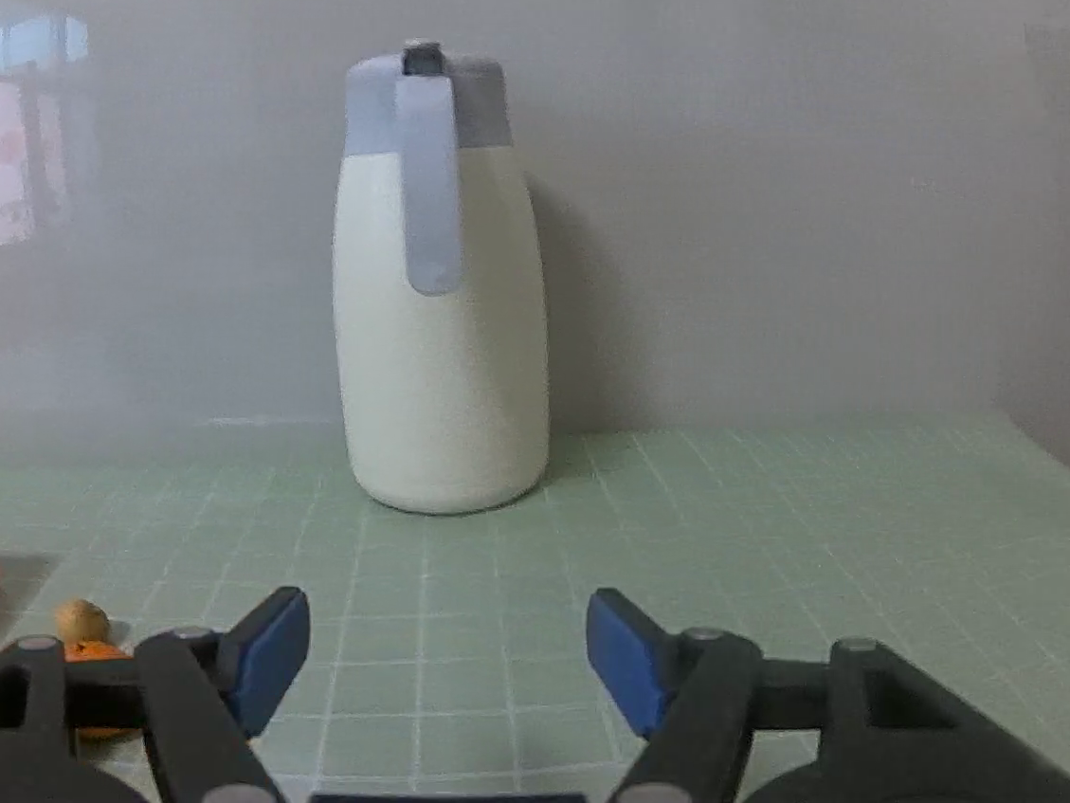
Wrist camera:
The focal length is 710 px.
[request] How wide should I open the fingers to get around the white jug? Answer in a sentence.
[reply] I'd put it at 12.4 cm.
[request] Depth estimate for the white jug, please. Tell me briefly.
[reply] Roughly 38.5 cm.
